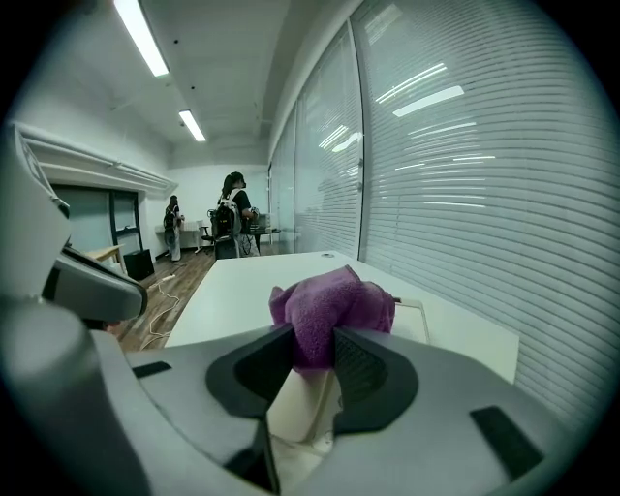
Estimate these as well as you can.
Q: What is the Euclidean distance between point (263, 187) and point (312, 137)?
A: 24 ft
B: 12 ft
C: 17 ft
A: B
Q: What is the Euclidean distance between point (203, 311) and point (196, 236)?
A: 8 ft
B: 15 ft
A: B
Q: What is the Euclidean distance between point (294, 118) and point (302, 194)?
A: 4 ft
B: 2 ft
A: A
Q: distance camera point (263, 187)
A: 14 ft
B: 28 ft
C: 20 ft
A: A
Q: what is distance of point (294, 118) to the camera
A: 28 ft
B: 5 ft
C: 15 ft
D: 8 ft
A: B
